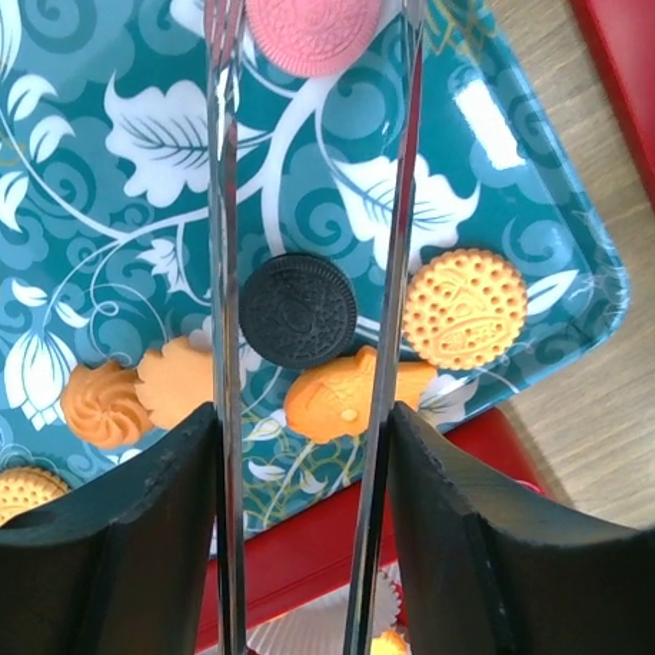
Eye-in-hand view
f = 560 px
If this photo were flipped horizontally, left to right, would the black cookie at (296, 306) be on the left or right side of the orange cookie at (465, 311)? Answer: Right
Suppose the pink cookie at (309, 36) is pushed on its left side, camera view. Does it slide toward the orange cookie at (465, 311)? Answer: Yes
